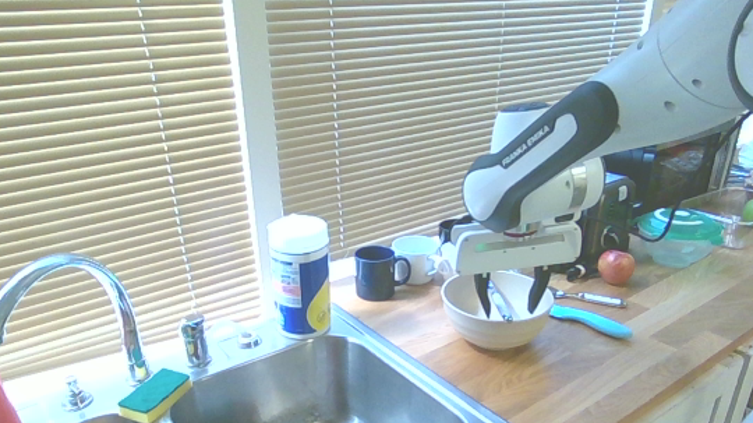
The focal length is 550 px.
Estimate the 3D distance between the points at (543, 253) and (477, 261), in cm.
10.1
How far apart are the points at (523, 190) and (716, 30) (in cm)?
23.4
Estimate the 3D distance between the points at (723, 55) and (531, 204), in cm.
26.4
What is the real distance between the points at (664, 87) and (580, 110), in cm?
7.0
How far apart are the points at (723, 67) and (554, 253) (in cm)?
45.0
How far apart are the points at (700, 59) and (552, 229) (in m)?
0.41
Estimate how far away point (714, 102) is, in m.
0.45
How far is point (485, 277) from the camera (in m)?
0.88
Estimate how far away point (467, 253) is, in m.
0.84
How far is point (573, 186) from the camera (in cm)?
67.1
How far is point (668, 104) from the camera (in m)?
0.47
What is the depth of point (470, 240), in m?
0.83
